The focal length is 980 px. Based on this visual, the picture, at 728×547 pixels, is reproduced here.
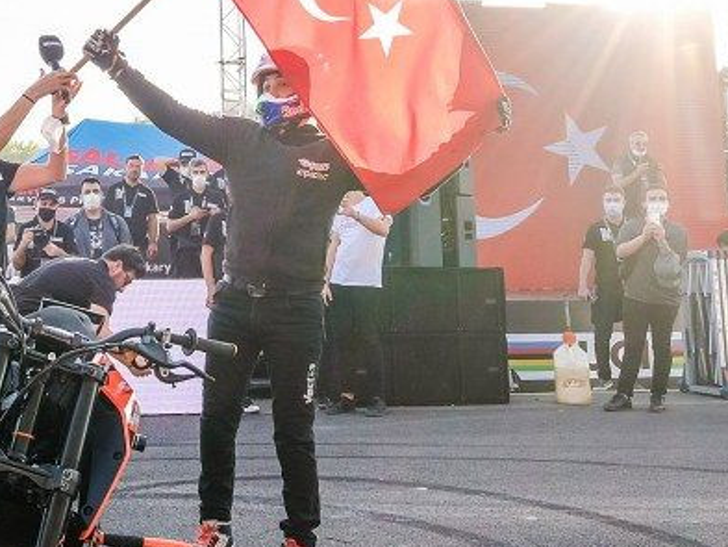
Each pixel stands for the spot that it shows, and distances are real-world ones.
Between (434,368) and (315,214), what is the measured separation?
630 centimetres

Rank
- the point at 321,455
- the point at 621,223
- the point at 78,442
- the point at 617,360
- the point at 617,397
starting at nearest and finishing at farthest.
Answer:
the point at 78,442 → the point at 321,455 → the point at 617,397 → the point at 621,223 → the point at 617,360

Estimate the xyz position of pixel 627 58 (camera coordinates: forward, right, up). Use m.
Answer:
(17.21, 4.61, 3.75)

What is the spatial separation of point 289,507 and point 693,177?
15047 millimetres

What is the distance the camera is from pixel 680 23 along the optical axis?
57.5 ft

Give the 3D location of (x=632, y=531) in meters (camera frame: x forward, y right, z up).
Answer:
(4.39, 1.21, -1.16)

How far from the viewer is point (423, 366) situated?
9878mm

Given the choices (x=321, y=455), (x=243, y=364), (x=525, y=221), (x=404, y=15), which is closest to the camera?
(x=243, y=364)

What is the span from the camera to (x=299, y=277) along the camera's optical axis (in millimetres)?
3753

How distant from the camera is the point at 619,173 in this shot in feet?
45.0

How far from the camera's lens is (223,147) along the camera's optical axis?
3776 mm

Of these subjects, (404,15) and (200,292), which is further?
(200,292)

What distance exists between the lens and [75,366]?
2.20m

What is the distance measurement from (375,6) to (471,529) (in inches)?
95.6

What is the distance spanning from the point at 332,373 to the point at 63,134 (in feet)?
20.7

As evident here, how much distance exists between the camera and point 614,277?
11102 millimetres

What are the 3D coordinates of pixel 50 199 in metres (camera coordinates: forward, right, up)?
(14.19, -4.51, 1.06)

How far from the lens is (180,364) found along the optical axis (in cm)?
241

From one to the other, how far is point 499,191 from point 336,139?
12700 millimetres

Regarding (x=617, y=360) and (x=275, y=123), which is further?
(x=617, y=360)

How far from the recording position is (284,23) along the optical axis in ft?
14.0

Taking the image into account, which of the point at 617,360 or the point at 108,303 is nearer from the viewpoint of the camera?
the point at 108,303

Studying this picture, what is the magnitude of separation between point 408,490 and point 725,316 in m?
6.51
